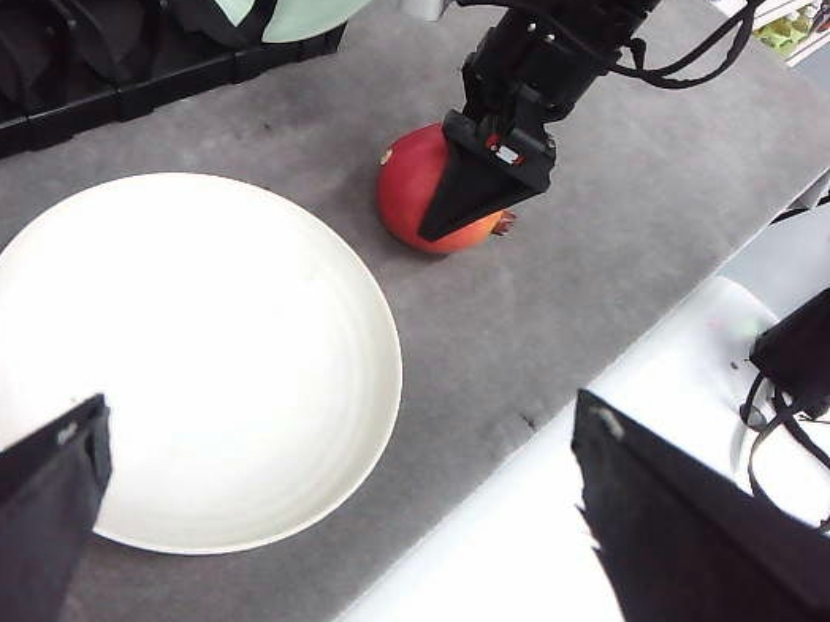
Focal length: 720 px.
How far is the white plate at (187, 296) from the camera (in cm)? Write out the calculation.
Actual span ≈ 20.3 cm
Opposite edges: (30, 223), (347, 495)
Span in the image = √((347 − 30)² + (495 − 223)²) = 418 px
Depth = focal length × actual span ÷ span in the image = 720 × 20.3 ÷ 418 = 35.0 cm
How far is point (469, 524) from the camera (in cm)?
36.3
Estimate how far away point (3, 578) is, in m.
0.091
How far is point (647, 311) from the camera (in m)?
0.497
